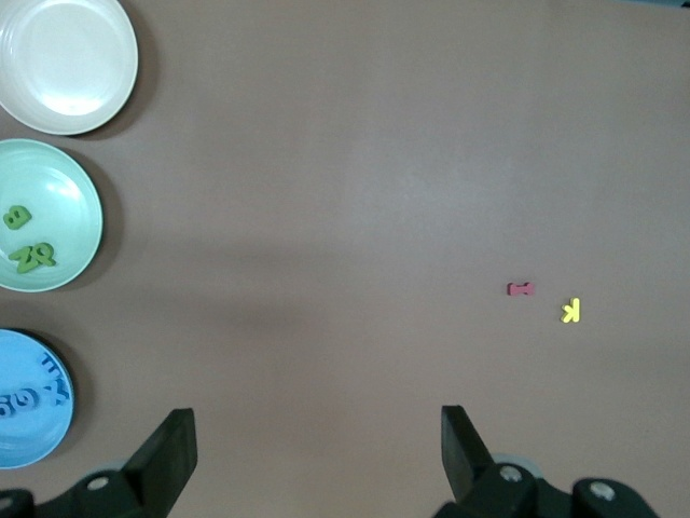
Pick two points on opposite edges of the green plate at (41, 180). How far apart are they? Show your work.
Physical size: about 18.6 cm
Edges: (51, 147), (51, 288)
Apparent size = 288 - 147 = 141 px
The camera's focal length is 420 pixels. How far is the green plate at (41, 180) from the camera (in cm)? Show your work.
Distance from the camera = focal length * physical size / apparent size = 420 * 18.6 / 141 = 55.4 cm
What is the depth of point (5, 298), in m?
0.576
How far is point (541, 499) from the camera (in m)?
0.099
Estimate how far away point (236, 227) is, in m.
0.568
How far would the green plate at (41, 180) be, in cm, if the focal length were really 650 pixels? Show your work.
Distance from the camera = focal length * physical size / apparent size = 650 * 18.6 / 141 = 85.7 cm
